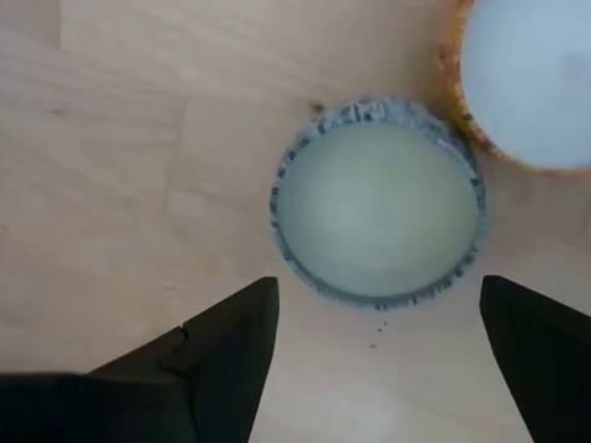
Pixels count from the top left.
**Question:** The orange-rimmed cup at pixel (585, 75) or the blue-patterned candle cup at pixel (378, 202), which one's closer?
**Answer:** the orange-rimmed cup

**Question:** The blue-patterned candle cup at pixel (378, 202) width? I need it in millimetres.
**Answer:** 59 millimetres

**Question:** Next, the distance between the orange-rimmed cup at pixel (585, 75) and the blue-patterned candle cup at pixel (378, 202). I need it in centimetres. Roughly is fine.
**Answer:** 6 centimetres

